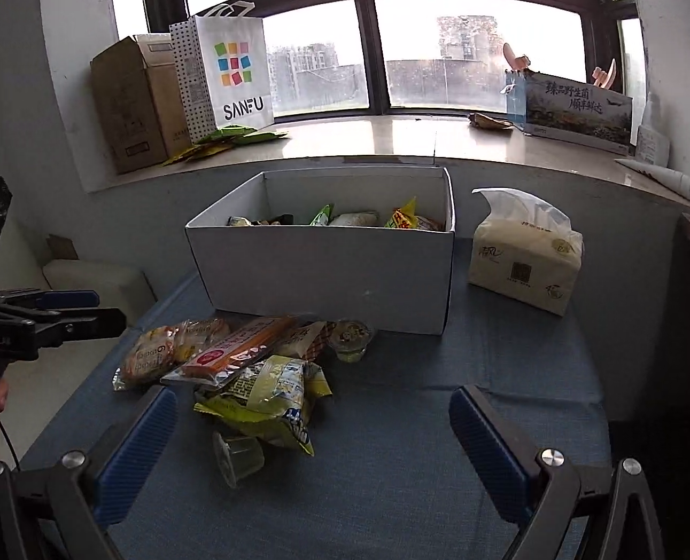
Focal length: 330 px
Query: how far the point at (142, 429) from the tipped jelly cup @ (239, 460)
Result: 16.3 centimetres.
Query: Compare the depth of the yellow-green bag @ (271, 398) and the tissue pack @ (524, 257); which is closer to the camera?
Result: The yellow-green bag.
Query: What's the depth to the tipped jelly cup @ (239, 460)?
Result: 21.0 centimetres.
Query: Please tell me the depth of the white box @ (331, 267) as seen from the camera.
Result: 32.2 centimetres.
